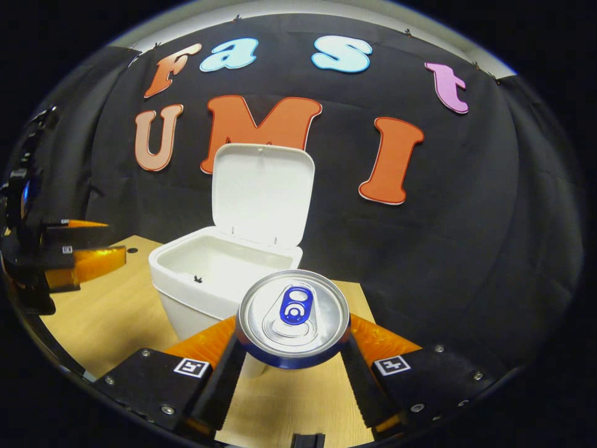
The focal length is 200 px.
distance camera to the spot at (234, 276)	38.3 cm
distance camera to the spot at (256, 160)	30.7 cm
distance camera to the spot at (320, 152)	50.3 cm
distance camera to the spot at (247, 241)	35.1 cm
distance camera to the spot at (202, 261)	33.9 cm
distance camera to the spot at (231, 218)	35.4 cm
